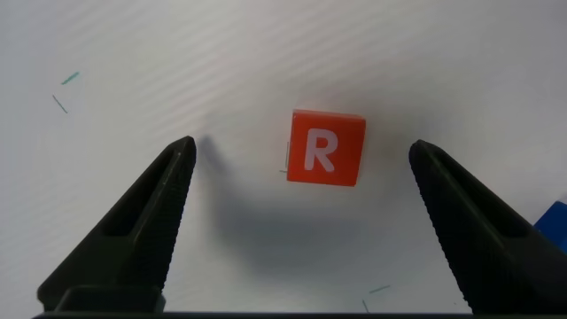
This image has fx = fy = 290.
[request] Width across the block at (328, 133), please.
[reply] 1 inch
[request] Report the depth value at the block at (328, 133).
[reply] 4 inches
